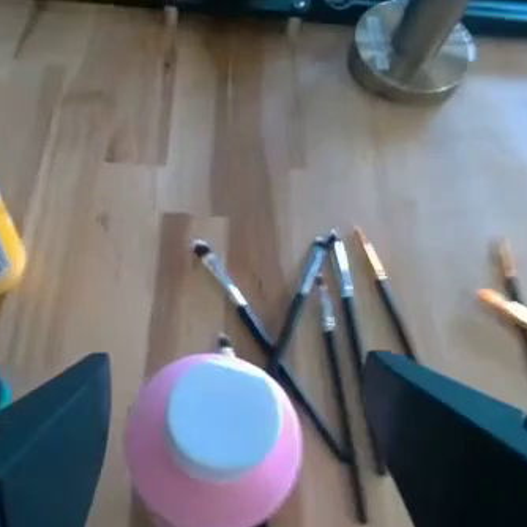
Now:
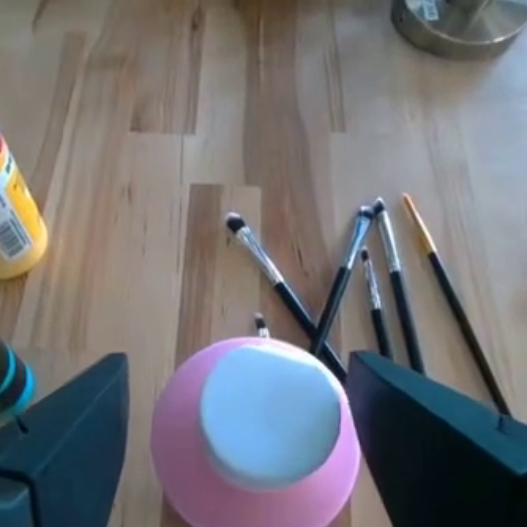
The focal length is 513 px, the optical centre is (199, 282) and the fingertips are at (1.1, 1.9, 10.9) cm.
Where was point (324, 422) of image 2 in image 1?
[269, 423]
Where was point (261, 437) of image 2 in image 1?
[216, 436]
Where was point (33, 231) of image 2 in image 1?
[13, 253]
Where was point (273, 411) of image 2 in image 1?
[231, 415]
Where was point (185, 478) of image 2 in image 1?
[152, 473]
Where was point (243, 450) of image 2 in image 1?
[205, 447]
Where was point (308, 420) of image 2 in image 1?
[257, 422]
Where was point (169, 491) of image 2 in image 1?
[138, 485]
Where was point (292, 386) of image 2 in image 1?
[245, 395]
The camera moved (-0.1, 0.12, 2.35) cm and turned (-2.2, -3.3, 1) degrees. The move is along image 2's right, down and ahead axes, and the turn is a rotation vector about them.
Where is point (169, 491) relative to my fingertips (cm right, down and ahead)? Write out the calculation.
Match in image 1: (138, 485)
Lens distortion: small
Without the rotation = (138, 485) rotated by (2.2, 3.3, -1) degrees = (172, 462)
Disparity in y = 462 - 491 = -29 px
Pixels from centre = 462 - 282 = 180 px
Depth = (focal length × move down - pixels from centre × move ahead) / disparity = (513 × 0.12 - 180 × 2.35) / (-29) = (61.56 - 423) / (-29) = -361.44 / (-29) = 12.5 cm
Right of the camera = (x - centre x) × depth / focal length = (169 - 199) × 12.5 / 513 = -0.7 cm
Down from the camera = (y - centre y) × depth / focal length = (491 - 282) × 12.5 / 513 = 5.1 cm
From the fingertips = (right, down, depth) - fingertips = (-0.7, 5.1, 12.5) - (1.1, 1.9, 10.9) = (-1.8, 3.2, 1.6) cm
Would closing now pinch that exact spot? no
